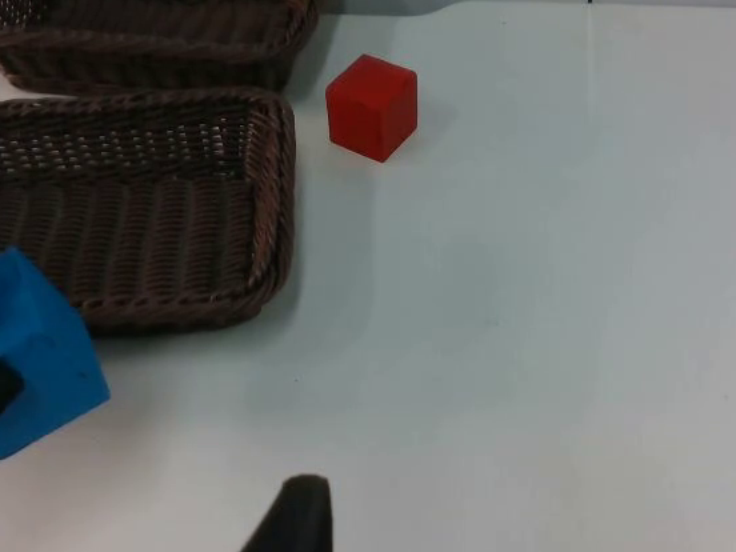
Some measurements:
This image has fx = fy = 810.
(1) From where this photo was taken, how far away is the blue cube at pixel (x=22, y=346)?
a: 28.0 cm
b: 3.5 cm
c: 14.1 cm
d: 7.1 cm
Solution: a: 28.0 cm
(2) What's the distance from my viewpoint to the point at (x=338, y=138)?
a: 60.9 cm
b: 35.9 cm
Solution: a: 60.9 cm
(3) I'm trying to figure out if the point at (x=10, y=284) or the point at (x=664, y=103) is closer to the camera. Which?
a: the point at (x=664, y=103)
b: the point at (x=10, y=284)
Solution: b: the point at (x=10, y=284)
(4) For this image, determine the depth of the red cube at pixel (x=371, y=106).
a: 56.4 cm
b: 18.1 cm
c: 99.5 cm
d: 32.0 cm
Solution: a: 56.4 cm
(5) Depth reading at the point at (x=30, y=131)?
a: 56.1 cm
b: 36.3 cm
c: 23.4 cm
d: 86.8 cm
Solution: a: 56.1 cm
(6) Which is closer to the camera if you compare the point at (x=268, y=340) and the point at (x=367, y=64)?
a: the point at (x=268, y=340)
b: the point at (x=367, y=64)
Solution: a: the point at (x=268, y=340)
